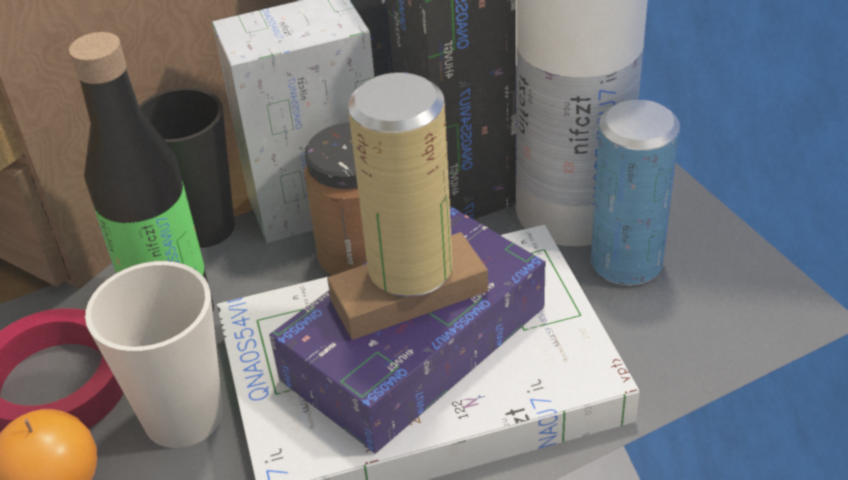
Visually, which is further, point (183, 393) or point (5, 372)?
point (5, 372)

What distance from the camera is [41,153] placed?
776mm

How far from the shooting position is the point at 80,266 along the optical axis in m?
0.848

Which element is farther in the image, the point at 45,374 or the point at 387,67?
the point at 387,67

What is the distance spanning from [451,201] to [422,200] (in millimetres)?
227

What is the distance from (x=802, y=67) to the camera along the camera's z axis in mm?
989

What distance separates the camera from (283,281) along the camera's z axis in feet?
2.791

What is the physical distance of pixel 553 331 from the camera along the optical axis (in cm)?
75.7

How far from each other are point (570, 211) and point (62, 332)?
0.378 m

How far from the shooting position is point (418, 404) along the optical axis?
701 mm

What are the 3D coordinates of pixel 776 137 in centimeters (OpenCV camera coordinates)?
(33.2, -9.7, 106.3)

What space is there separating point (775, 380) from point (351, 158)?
60.9 cm

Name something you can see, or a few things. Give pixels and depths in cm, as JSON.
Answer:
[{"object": "box", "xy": [289, 96], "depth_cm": 80.3}]

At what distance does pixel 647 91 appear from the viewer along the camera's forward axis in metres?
1.355

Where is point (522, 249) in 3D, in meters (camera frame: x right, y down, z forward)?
(0.065, 0.006, 0.751)

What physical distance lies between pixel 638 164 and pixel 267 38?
0.890 ft

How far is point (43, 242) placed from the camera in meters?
0.820

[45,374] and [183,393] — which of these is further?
[45,374]
